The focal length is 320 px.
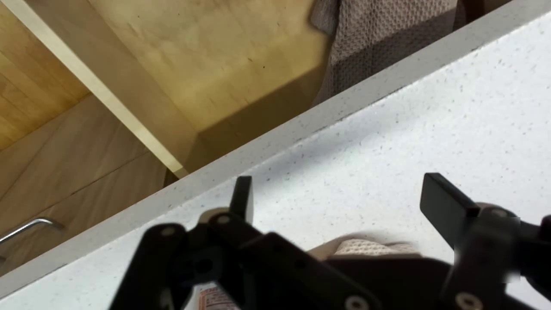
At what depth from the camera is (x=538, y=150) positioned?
0.914ft

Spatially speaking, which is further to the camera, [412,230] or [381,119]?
[412,230]

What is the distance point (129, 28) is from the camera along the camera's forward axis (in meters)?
0.311

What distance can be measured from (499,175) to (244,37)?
28.2 cm

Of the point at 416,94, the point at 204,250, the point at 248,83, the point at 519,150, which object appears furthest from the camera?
the point at 248,83

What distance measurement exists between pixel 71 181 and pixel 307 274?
517mm

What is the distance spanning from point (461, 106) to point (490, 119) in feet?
0.112

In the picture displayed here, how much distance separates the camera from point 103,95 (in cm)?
26.7

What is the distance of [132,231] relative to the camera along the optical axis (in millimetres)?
248

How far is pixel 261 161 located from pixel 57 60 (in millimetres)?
981

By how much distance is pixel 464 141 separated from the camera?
0.259m

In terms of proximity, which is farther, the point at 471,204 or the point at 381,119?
the point at 381,119

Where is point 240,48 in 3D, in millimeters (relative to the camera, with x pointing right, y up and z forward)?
(-39, 115, 338)

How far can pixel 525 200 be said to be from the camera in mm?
321

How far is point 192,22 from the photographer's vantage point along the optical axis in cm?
31.7

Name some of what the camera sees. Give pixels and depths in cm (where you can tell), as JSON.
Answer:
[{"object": "can", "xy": [215, 299]}, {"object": "cloth", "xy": [366, 247], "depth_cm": 28.7}]

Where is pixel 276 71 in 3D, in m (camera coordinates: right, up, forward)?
(-0.002, 0.095, 0.358)

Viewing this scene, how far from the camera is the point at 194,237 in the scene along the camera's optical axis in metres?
0.114
